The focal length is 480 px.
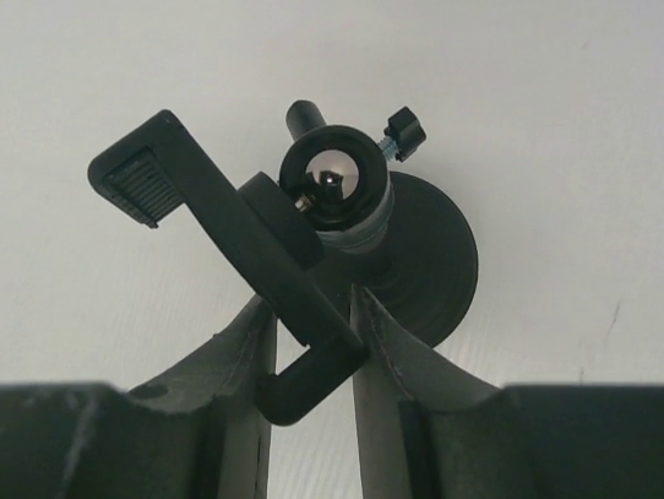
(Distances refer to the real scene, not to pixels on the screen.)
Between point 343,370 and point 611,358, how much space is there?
0.793 ft

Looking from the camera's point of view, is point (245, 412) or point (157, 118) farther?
point (157, 118)

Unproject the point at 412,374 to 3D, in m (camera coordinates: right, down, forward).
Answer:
(0.014, 0.021, 0.082)

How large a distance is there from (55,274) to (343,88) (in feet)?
0.75

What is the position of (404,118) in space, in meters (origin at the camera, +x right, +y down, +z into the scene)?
(0.018, -0.033, 0.119)

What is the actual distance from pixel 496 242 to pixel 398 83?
0.12 metres

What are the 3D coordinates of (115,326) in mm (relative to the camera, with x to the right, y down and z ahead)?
(-142, 51, 309)

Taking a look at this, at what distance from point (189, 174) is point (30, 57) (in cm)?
32.0

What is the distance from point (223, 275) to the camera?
0.999 ft

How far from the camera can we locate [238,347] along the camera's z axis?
0.10 m

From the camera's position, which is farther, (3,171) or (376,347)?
(3,171)

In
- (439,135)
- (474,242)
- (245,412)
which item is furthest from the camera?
(439,135)

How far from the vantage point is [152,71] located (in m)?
0.32

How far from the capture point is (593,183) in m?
0.29

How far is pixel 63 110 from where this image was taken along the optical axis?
325 mm

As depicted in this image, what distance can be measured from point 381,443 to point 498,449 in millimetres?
41

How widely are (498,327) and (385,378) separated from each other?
0.22 meters

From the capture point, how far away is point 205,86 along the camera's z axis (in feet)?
1.03

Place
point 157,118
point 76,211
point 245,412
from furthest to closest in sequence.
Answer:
point 76,211 > point 157,118 > point 245,412

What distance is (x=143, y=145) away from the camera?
103 millimetres

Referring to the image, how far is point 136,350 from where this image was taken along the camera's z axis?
306mm

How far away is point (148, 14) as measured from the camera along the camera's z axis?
1.062ft
